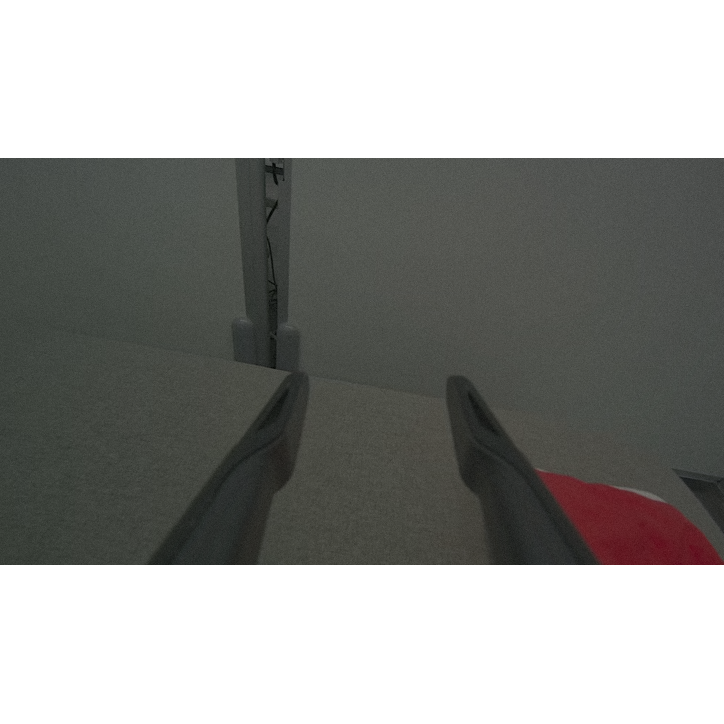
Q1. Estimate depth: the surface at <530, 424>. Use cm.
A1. 32.7

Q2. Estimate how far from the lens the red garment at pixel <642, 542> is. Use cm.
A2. 18.7

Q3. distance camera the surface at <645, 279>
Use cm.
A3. 49.5

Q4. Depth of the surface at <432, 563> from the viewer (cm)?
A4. 20.0

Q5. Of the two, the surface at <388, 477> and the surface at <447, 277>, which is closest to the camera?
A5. surface at <388, 477>

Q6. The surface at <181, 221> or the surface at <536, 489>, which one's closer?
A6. surface at <536, 489>

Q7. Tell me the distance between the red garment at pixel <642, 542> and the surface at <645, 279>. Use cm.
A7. 46.5

